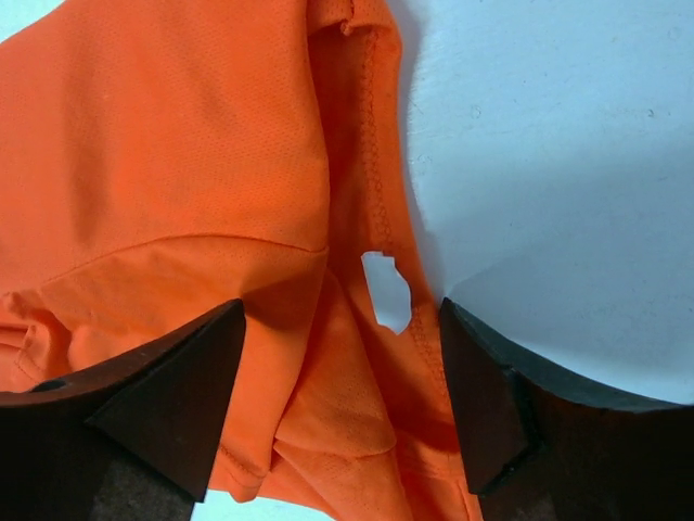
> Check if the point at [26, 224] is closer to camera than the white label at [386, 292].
Nope
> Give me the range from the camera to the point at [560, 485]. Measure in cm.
6.3cm
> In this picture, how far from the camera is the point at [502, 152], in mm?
122mm
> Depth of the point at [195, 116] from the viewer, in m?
0.134m
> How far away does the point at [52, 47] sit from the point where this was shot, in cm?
14.7cm
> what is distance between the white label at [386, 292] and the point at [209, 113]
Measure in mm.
81mm
